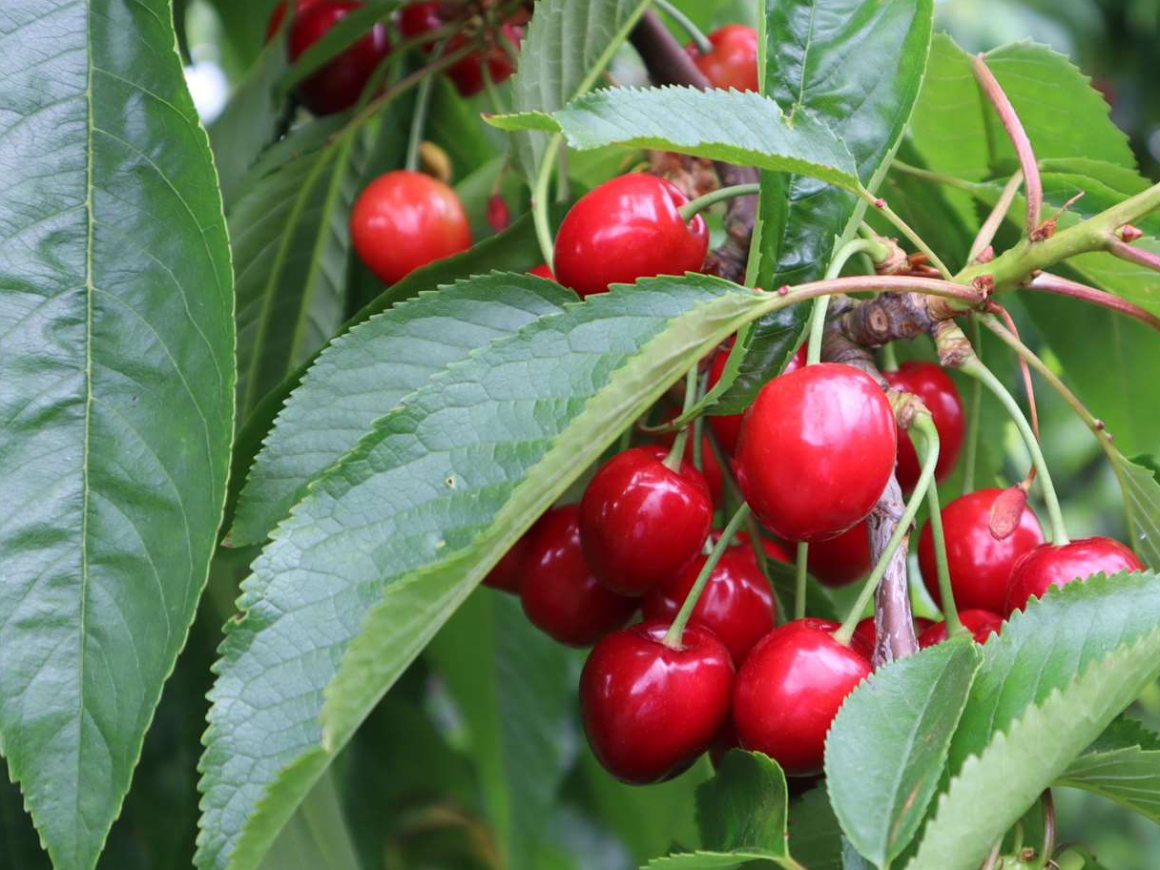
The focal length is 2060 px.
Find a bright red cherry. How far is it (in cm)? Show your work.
Location: (816, 450)
Endpoints: (780, 535), (853, 367)
Size in pixels = sqrt((853 - 780)^2 + (535 - 367)^2) = 183 px
True size: about 2.4 cm
Distance = focal length * true size / size in pixels = 2060 * 2.4 / 183 = 27.0 cm
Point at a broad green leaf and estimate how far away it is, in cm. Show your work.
Location: (418, 543)
Endpoints: (196, 859), (692, 275)
Size in pixels = sqrt((692 - 196)^2 + (859 - 275)^2) = 766 px
True size: about 9.5 cm
Distance = focal length * true size / size in pixels = 2060 * 9.5 / 766 = 25.5 cm
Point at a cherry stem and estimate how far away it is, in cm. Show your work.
Location: (901, 529)
Endpoints: (846, 644), (933, 422)
Size in pixels = sqrt((933 - 846)^2 + (644 - 422)^2) = 238 px
True size: about 3.4 cm
Distance = focal length * true size / size in pixels = 2060 * 3.4 / 238 = 29.4 cm
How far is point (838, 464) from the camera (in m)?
0.272
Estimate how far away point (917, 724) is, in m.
0.260
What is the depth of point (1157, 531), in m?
0.326
